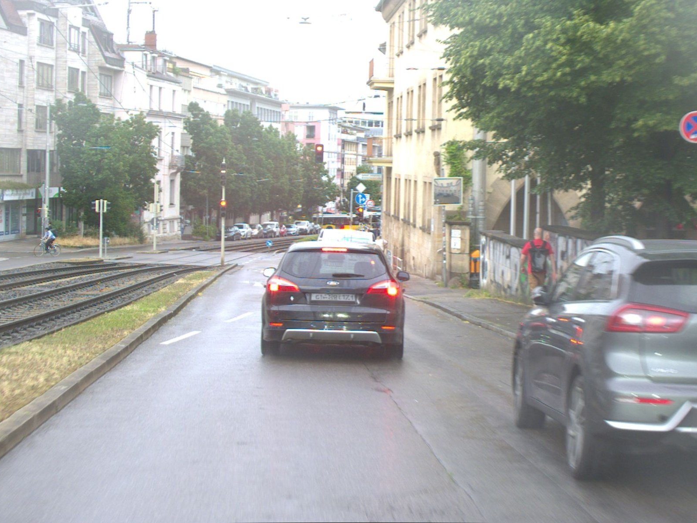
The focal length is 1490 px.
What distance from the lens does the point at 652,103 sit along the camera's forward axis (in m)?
24.5

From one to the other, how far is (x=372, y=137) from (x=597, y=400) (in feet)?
230

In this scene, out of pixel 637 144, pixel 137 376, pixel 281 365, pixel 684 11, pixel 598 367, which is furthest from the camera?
pixel 637 144

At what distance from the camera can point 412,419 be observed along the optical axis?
12.7 m

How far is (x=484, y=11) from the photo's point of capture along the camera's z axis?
24.6 metres

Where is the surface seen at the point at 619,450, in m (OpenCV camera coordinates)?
(1.60, 1.11, 8.79)

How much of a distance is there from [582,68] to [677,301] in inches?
595

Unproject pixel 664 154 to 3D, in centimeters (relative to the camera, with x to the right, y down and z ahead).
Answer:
(557, -188, 2625)

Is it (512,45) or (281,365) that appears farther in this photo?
(512,45)

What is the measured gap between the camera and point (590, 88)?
2375 cm

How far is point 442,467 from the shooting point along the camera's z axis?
9.89 metres

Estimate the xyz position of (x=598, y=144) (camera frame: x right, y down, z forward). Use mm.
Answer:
(4396, -2037, 26242)

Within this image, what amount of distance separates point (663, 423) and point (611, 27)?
14602 millimetres

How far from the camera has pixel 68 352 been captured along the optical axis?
16436 millimetres

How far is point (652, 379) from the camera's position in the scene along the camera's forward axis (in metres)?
8.80

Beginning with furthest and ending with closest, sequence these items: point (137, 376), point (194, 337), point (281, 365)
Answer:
point (194, 337) → point (281, 365) → point (137, 376)

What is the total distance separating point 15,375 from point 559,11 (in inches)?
536

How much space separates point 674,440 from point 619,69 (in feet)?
52.2

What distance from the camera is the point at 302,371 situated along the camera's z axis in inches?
671

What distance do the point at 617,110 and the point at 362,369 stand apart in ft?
35.4

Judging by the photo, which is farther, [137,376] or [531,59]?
[531,59]

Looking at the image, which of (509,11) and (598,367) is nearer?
(598,367)

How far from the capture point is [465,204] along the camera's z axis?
48577mm
